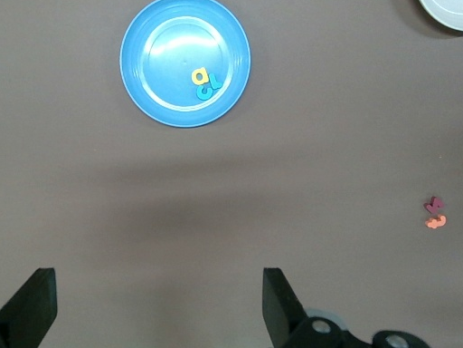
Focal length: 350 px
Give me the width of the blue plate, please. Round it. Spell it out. eight inches
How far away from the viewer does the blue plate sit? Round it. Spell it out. twenty-two inches
